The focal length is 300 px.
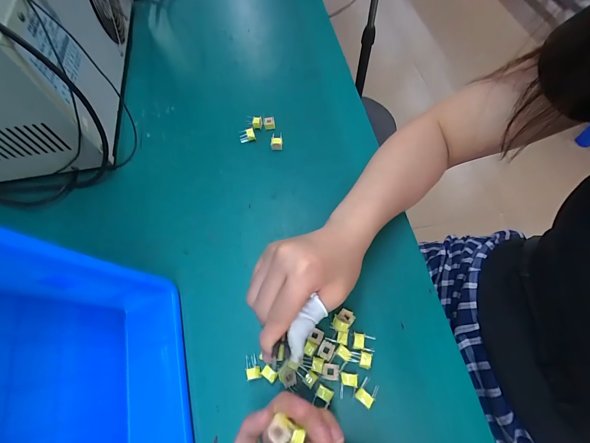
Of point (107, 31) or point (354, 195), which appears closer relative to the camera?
point (354, 195)

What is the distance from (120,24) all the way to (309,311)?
24.42 inches

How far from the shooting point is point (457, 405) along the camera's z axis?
290mm

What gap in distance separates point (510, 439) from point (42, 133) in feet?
2.181

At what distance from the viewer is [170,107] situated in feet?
1.610

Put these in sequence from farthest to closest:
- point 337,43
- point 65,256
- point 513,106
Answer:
point 337,43
point 513,106
point 65,256

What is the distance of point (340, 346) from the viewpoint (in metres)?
0.302

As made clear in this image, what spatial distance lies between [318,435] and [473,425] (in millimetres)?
171

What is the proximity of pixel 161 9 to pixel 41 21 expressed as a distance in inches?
15.93

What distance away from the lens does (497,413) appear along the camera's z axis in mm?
354

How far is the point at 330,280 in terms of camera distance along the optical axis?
24.3 centimetres

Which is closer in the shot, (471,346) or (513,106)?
(513,106)

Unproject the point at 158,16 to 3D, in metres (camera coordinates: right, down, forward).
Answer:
(-0.300, -0.448, 0.638)

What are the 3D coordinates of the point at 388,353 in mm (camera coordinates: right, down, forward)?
(97, 137, 310)

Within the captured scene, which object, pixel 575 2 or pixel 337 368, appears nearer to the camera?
pixel 337 368

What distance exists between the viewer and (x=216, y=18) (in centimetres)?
58.2

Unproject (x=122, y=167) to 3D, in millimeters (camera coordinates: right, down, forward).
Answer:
(-257, -80, 436)

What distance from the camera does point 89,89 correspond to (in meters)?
0.386

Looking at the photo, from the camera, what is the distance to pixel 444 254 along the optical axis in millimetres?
479

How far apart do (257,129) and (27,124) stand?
27.9 centimetres

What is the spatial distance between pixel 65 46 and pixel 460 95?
0.473 meters

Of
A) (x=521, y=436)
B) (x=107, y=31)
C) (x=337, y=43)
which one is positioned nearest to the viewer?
(x=521, y=436)

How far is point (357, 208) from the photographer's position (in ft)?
0.977
